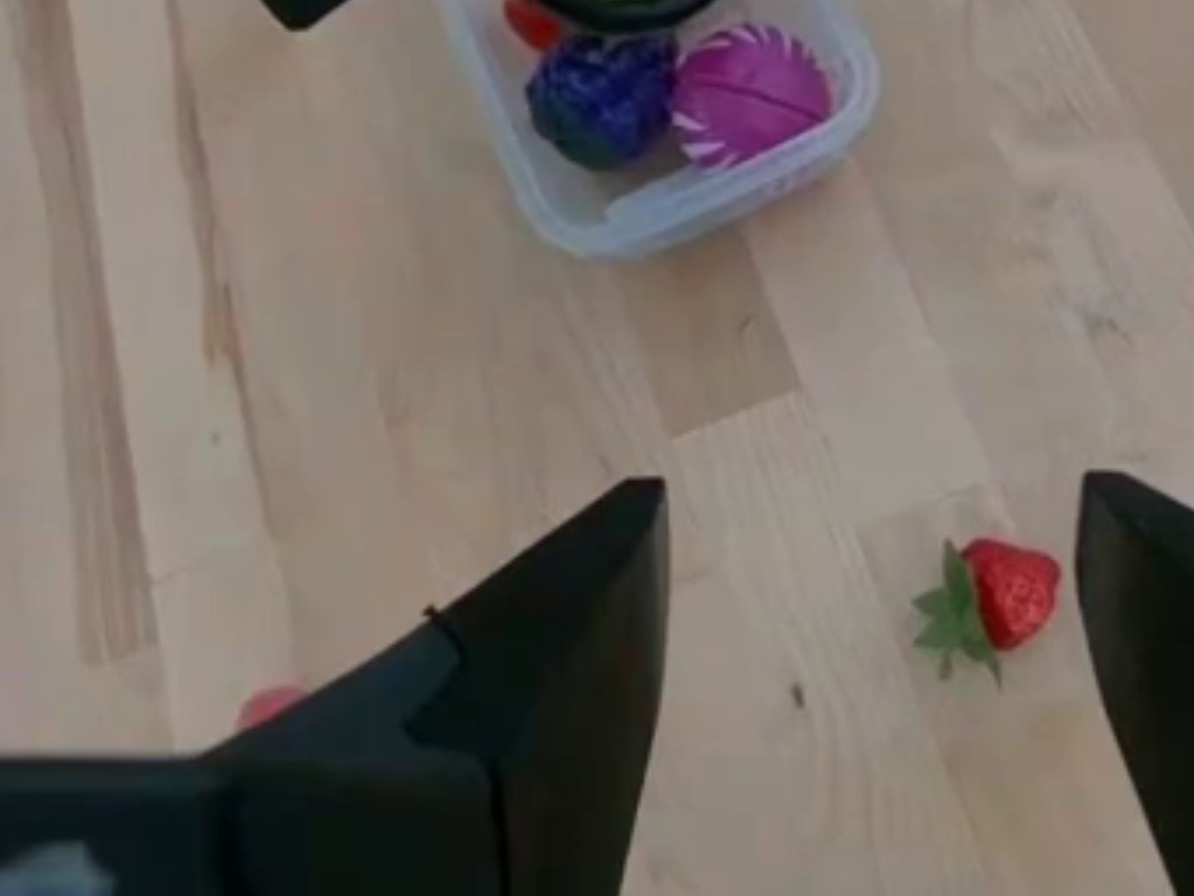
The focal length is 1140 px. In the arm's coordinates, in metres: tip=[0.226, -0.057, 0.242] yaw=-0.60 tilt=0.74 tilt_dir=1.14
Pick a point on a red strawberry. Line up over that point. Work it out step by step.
Red strawberry: at (992, 603)
Spot straight below the gripper: (930, 689)
Gap right in the image ≈ 0.020 m
Gap up in the image ≈ 0.022 m
Image right, in the arm's axes = (cos(yaw), sin(yaw)) = (cos(-0.60), sin(-0.60)) = (0.825, -0.565)
Image up, in the arm's axes = (-sin(yaw), cos(yaw)) = (0.565, 0.825)
Move = gap right · image right + gap up · image up = 0.020 · (0.825, -0.565) + 0.022 · (0.565, 0.825) = (0.029, 0.007) m
Target = tip + move = (0.226, -0.057) + (0.029, 0.007) = (0.255, -0.050) m
Length of the move = √(0.029² + 0.007²) = 0.030 m
Already lined up (within 0.02 m)? 0.030 ≥ 0.02, so no
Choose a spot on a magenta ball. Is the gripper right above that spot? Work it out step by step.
Magenta ball: at (751, 96)
Spot straight below the gripper: (930, 689)
Gap right in the image ≈ -0.046 m
Gap up in the image ≈ 0.181 m
Image right, in the arm's axes = (cos(yaw), sin(yaw)) = (cos(-0.60), sin(-0.60)) = (0.825, -0.565)
Image up, in the arm's axes = (-sin(yaw), cos(yaw)) = (0.565, 0.825)
Move = gap right · image right + gap up · image up = -0.046 · (0.825, -0.565) + 0.181 · (0.565, 0.825) = (0.064, 0.175) m
Target = tip + move = (0.226, -0.057) + (0.064, 0.175) = (0.290, 0.118) m
Length of the move = √(0.064² + 0.175²) = 0.186 m
Lined up (within 0.02 m)? 0.186 ≥ 0.02, so no
